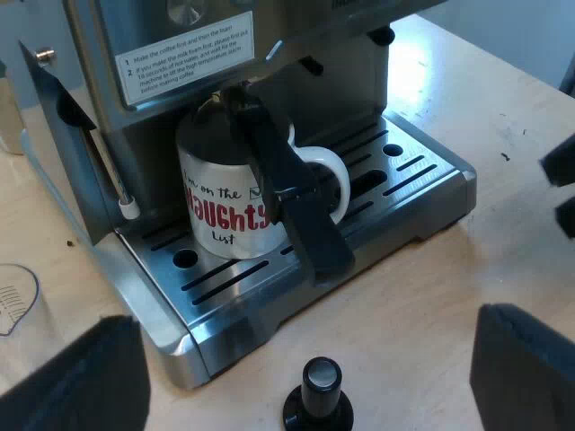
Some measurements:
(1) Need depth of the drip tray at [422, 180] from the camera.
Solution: approx. 483mm
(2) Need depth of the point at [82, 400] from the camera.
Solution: approx. 89mm
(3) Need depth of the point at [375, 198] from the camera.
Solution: approx. 467mm
